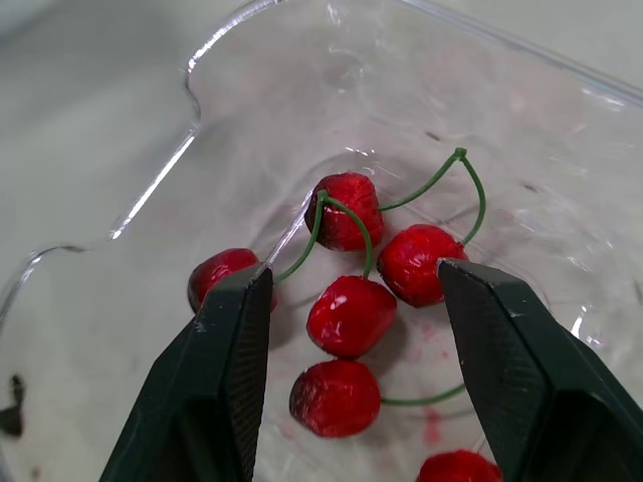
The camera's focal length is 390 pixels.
[INFO] closer one (the point at 312,399, the point at 478,233): The point at 312,399
[INFO] closer one (the point at 320,388, the point at 327,128): The point at 320,388
[INFO] camera depth of the point at 19,432: 6.8 inches
[INFO] the point at 424,133 camera distance: 6.4 inches
